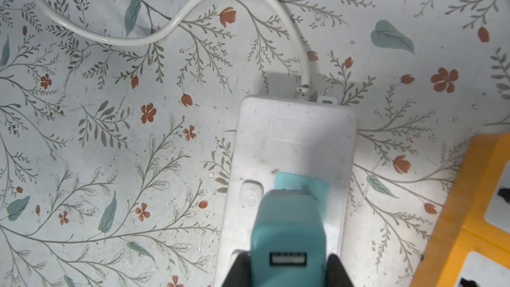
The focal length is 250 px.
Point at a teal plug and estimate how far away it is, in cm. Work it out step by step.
Pixel: (288, 259)
Edge pixels: (251, 269), (324, 270)
Apparent span = sqrt((324 - 251)^2 + (270 - 269)^2) = 73 px
Physical span ≈ 2.4 cm
Distance from the camera = focal length * physical span / apparent span = 250 * 2.4 / 73 = 8.2 cm
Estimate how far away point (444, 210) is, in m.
0.161
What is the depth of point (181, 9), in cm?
21.5
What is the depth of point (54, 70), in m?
0.253
